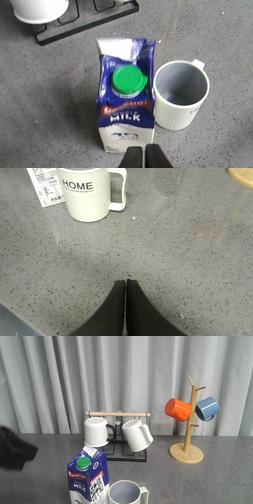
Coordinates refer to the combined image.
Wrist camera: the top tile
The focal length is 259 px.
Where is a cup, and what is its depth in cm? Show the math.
Location: (180, 93)
Opposite edges: (181, 60), (181, 129)
Apparent span = 129 - 60 = 69 px
Actual span: about 11.6 cm
Distance from the camera = focal length * actual span / apparent span = 259 * 11.6 / 69 = 43.5 cm
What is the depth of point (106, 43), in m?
0.279
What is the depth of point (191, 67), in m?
0.406
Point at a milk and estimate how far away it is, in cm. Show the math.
Location: (125, 107)
Opposite edges: (98, 95), (153, 95)
Apparent span = 153 - 98 = 55 px
Actual span: about 5.7 cm
Distance from the camera = focal length * actual span / apparent span = 259 * 5.7 / 55 = 26.8 cm
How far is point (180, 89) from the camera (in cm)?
45.4
